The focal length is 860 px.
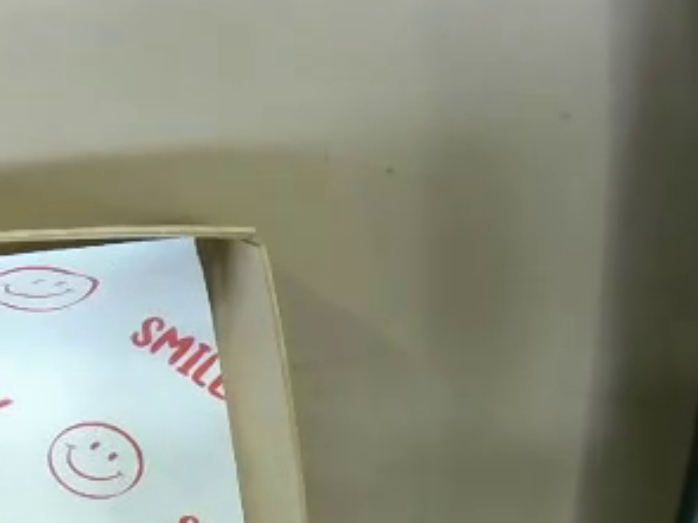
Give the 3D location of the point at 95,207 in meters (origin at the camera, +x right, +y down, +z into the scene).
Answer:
(-0.041, -0.009, 0.136)

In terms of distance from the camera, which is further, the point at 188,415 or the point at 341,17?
the point at 188,415

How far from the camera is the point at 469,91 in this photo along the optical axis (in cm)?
13.5

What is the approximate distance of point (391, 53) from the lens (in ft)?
0.431

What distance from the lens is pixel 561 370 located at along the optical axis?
6.09 inches

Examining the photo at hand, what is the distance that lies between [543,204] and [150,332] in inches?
2.76

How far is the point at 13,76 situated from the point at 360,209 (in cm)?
6.0

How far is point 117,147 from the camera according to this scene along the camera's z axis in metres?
0.133

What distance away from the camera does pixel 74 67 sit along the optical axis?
127 millimetres

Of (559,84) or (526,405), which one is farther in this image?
(526,405)

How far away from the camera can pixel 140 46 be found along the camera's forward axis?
5.01 inches

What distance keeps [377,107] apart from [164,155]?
0.035 meters

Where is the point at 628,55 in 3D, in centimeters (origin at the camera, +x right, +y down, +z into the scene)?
(4.7, -3.4, 13.5)

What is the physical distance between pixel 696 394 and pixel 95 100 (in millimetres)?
124

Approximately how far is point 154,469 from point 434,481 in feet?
0.176

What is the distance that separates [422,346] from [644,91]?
0.059 metres

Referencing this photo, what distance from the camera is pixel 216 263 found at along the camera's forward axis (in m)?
0.139

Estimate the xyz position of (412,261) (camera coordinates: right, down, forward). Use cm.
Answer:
(1.1, 0.0, 14.5)

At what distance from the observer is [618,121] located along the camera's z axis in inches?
5.46

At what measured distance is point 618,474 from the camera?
16.5 centimetres
